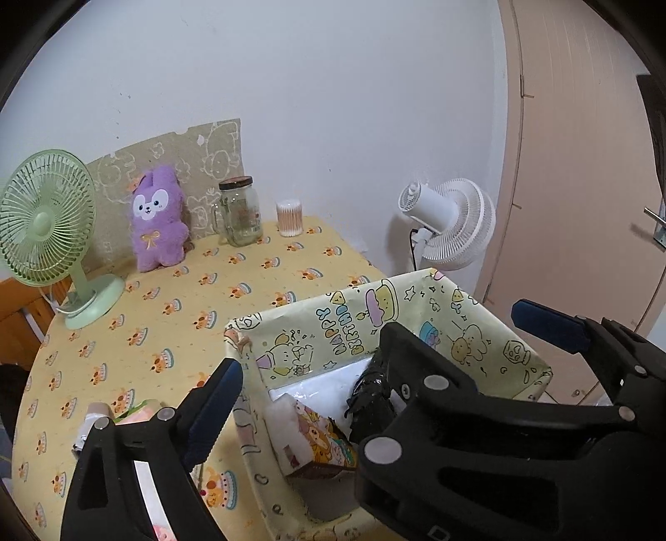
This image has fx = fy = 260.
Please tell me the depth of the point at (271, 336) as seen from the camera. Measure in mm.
~188 millimeters.
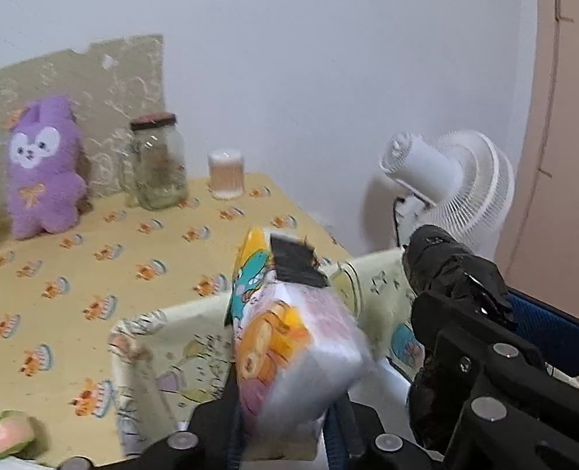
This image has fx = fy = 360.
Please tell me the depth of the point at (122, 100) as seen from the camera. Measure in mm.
~528 millimeters.
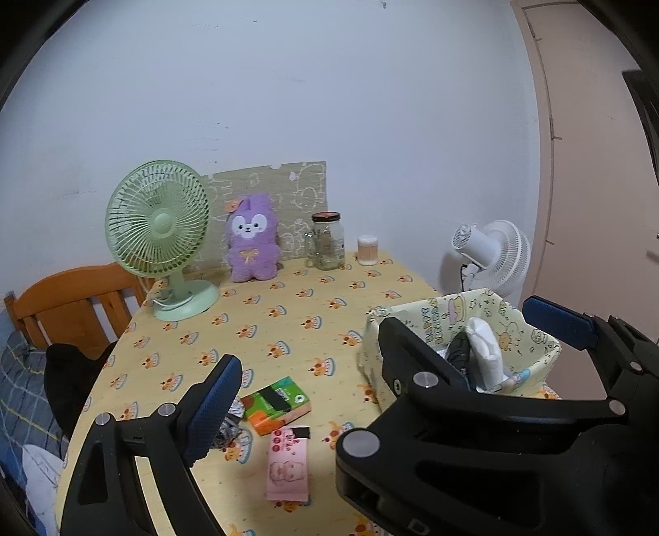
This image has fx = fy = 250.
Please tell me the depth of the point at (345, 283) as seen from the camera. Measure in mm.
~576 millimeters.
